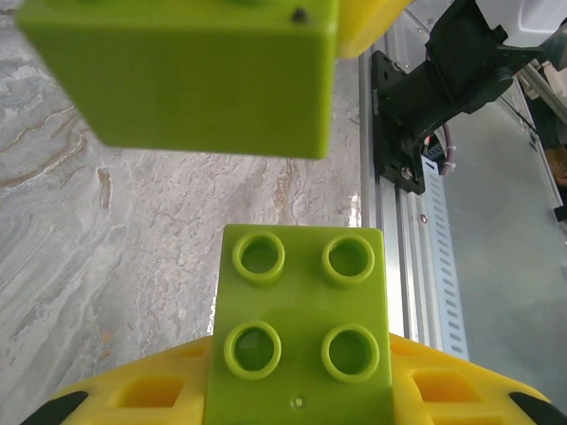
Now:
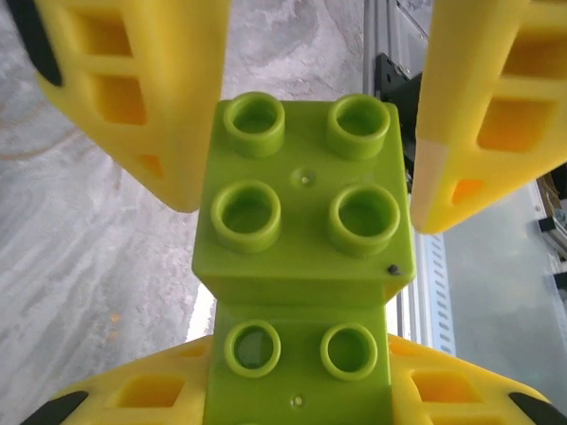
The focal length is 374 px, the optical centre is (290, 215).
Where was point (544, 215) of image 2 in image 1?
[560, 203]
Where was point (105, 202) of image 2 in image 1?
[94, 221]
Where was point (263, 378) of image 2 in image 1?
on the gripper
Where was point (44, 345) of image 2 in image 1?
[35, 368]
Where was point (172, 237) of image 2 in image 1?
[163, 252]
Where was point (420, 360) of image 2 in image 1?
on the gripper
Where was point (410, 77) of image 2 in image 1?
[407, 71]
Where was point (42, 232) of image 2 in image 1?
[30, 255]
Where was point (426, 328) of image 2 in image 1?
[434, 327]
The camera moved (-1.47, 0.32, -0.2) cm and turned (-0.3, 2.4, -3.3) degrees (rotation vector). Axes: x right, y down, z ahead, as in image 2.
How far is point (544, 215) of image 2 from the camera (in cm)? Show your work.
Same point in image 1: (560, 203)
Lens distortion: small
With the camera's turn undone = (560, 203) rotated by (0.3, -2.4, 3.3) degrees = (537, 216)
Shift in x = 537 - 544 = -7 px, too small to triangulate
Depth by eye ≈ 78.8 cm
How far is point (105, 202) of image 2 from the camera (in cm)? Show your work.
Same point in image 1: (94, 221)
Lens distortion: small
With the camera's turn undone = (94, 221) rotated by (0.3, -2.4, 3.3) degrees = (74, 207)
Shift in x = 74 - 105 = -31 px
Pixels from centre = 74 - 290 = -216 px
Depth = (focal length · move right - pixels from centre · move ahead) / shift = (374 · (-1.47) - (-216) · (-0.2)) / (-31) = (-549.78 - 43.2) / (-31) = -592.98 / (-31) = 19.1 cm
